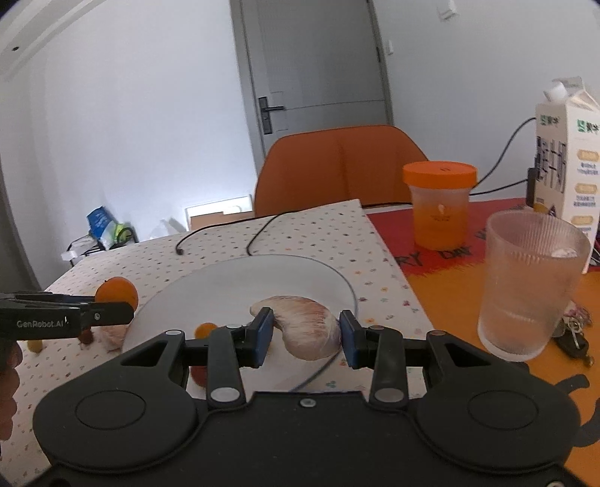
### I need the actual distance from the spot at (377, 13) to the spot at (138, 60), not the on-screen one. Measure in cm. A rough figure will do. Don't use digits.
One hundred fifty-eight centimetres

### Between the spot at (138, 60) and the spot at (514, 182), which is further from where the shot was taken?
The spot at (138, 60)

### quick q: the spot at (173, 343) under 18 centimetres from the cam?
Yes

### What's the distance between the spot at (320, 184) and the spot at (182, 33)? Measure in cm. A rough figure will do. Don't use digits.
One hundred fifty-eight centimetres

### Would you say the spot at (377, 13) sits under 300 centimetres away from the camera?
Yes

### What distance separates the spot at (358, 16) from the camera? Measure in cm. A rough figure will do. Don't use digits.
One hundred twenty-eight centimetres

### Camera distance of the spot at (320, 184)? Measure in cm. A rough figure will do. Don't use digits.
Seventy-two centimetres

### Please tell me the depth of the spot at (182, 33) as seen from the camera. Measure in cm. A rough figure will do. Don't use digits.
One hundred twenty-seven centimetres

